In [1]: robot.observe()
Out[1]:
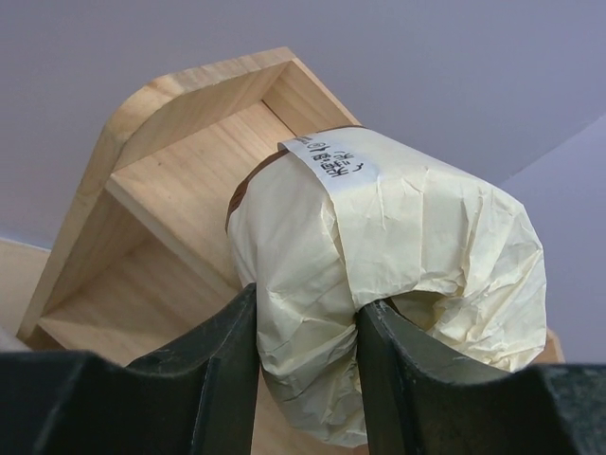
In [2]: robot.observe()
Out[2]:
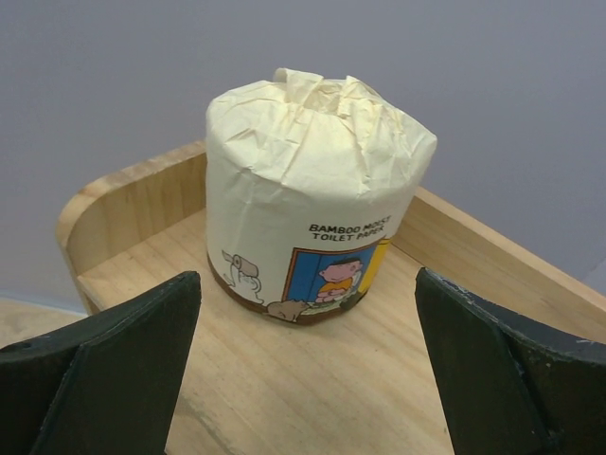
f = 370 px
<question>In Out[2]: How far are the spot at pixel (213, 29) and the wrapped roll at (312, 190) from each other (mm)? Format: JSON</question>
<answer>{"result_mm": 272}</answer>
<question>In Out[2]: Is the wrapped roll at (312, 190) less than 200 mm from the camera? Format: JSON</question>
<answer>{"result": true}</answer>
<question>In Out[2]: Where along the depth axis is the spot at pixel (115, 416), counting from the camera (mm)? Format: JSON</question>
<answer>{"result_mm": 86}</answer>
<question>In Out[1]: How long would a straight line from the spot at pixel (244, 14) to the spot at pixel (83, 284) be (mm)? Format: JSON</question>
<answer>{"result_mm": 314}</answer>
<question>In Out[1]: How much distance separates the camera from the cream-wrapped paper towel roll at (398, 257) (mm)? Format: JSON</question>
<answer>{"result_mm": 118}</answer>
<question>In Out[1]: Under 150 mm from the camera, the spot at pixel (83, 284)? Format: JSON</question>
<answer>{"result": false}</answer>
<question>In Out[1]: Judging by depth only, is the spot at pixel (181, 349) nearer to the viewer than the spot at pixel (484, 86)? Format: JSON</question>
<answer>{"result": true}</answer>
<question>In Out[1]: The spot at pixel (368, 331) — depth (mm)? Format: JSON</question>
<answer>{"result_mm": 101}</answer>
